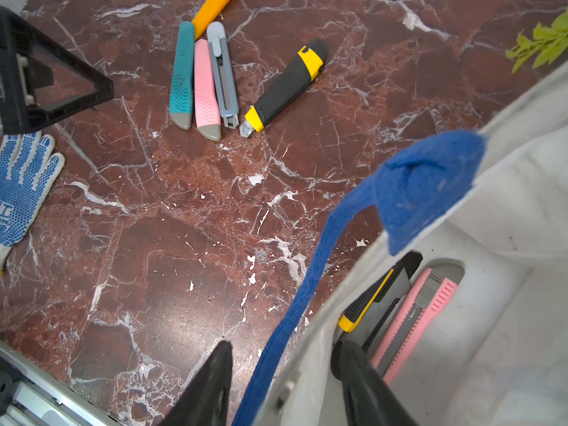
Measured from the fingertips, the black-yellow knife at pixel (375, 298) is 197 mm away.
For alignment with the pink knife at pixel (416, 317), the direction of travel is right.
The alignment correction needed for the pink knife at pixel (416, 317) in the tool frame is 143 mm to the right and 122 mm down.
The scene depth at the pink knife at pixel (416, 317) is 261 mm.
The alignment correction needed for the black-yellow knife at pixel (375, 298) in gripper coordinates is 98 mm to the right and 105 mm down.
